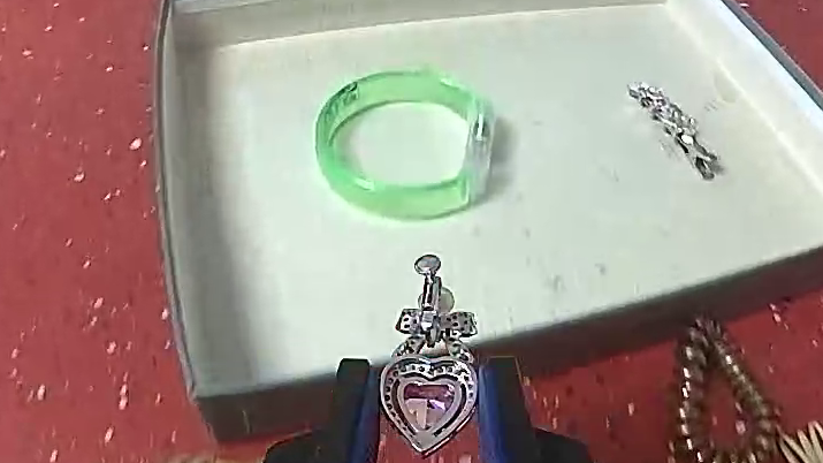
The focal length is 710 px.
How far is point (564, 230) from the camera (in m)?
0.273
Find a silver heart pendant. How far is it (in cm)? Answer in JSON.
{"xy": [425, 399], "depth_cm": 12.4}
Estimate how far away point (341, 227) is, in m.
0.266
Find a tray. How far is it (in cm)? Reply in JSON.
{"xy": [592, 243], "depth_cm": 27.0}
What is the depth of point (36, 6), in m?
0.364
